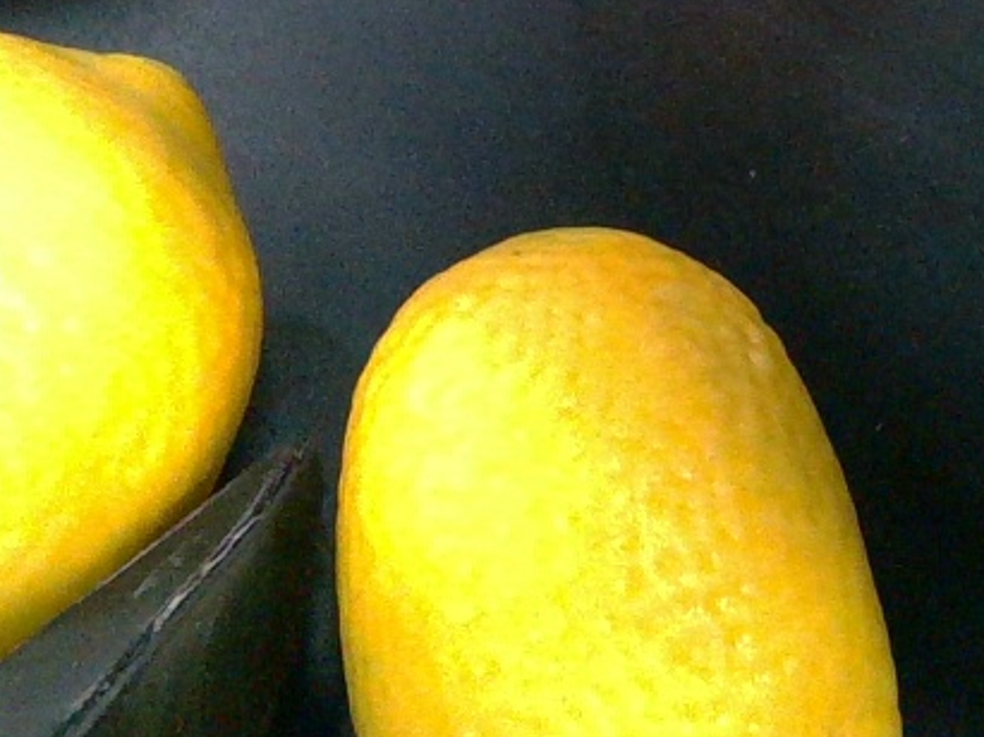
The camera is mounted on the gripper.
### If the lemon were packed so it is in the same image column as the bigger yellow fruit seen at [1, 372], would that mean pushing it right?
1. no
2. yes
1. no

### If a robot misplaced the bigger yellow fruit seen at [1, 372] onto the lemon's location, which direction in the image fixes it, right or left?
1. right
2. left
2. left

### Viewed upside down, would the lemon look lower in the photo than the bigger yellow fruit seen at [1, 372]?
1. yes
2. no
2. no

